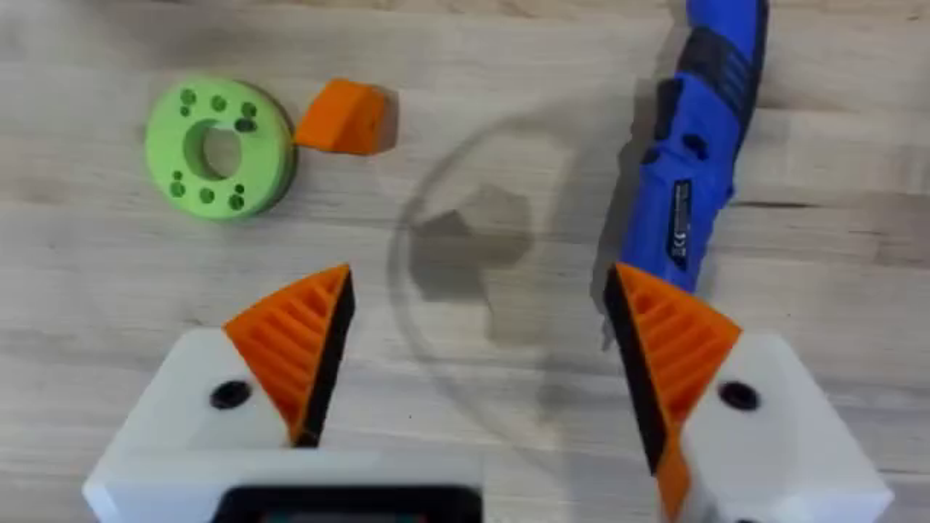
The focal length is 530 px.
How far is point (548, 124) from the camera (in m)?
0.336
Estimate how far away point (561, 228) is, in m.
0.345
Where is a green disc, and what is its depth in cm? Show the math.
Location: (208, 103)
Endpoints: (146, 148), (291, 148)
Size in pixels = 291 - 146 = 145 px
True size ~ 9.1 cm
Depth = focal length * true size / size in pixels = 530 * 9.1 / 145 = 33.3 cm
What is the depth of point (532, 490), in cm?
37.5
